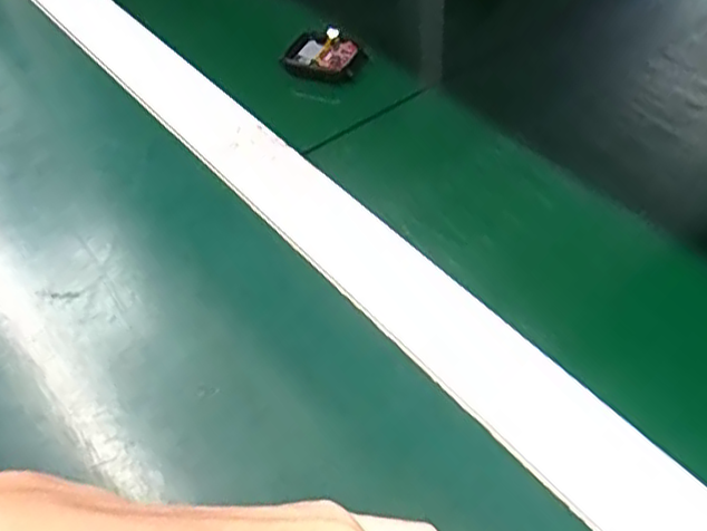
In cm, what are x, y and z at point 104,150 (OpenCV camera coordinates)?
(-13.7, -6.4, 41.5)

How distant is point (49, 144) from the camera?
1.374 ft

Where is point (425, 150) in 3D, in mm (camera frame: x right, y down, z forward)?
(39, -62, 406)

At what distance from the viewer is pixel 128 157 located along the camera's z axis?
41.1cm

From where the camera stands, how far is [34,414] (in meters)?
0.30

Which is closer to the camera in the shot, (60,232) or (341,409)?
(341,409)

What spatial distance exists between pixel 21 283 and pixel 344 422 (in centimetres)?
16.9

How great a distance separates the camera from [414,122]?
0.42m

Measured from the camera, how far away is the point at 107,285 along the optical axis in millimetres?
347

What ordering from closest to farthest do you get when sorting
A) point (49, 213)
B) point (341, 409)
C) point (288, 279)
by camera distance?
point (341, 409), point (288, 279), point (49, 213)

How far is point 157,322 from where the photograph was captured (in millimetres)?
331

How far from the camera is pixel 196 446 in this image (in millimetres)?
292

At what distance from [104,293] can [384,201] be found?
14.2 centimetres

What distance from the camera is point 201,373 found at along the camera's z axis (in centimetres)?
31.3

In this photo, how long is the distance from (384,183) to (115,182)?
141 mm

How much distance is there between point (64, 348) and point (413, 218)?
6.74 inches

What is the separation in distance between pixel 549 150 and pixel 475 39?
342mm

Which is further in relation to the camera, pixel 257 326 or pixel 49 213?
pixel 49 213

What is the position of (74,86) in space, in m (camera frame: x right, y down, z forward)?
(-0.168, -0.107, 0.452)

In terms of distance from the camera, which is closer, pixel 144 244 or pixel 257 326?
pixel 257 326

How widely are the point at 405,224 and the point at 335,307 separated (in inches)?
2.52

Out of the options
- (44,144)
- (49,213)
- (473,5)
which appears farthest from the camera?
(473,5)

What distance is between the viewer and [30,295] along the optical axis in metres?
0.35
